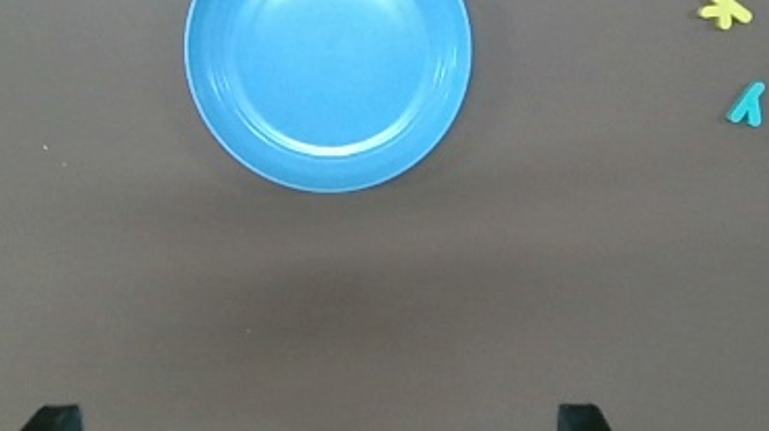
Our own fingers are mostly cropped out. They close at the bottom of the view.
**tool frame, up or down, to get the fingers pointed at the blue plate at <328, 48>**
You'd move up.

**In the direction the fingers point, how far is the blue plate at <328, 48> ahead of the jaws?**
The blue plate at <328, 48> is 0.415 meters ahead.

